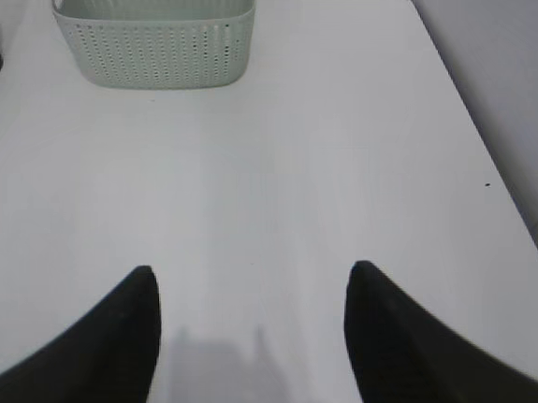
Relative to my fingers, the basket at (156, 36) is on my left.
According to the wrist camera, the basket sits relative to the claw's center line at 3.3 cm up.
